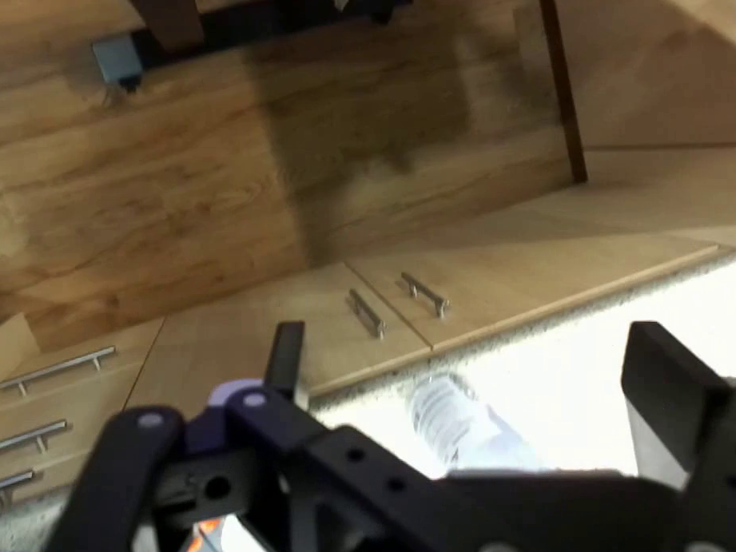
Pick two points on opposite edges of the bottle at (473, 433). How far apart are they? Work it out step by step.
Physical size: about 6.0 cm
Edges: (444, 464), (494, 412)
Apparent size = sqrt((494 - 444)^2 + (464 - 412)^2) = 72 px
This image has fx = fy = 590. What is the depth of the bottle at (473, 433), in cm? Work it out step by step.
Depth = focal length * physical size / apparent size = 590 * 6.0 / 72 = 49.2 cm
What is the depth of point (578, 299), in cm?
69.5
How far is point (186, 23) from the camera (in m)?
0.989
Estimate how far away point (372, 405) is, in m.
0.584
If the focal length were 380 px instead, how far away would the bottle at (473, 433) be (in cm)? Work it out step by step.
Depth = focal length * physical size / apparent size = 380 * 6.0 / 72 = 31.7 cm
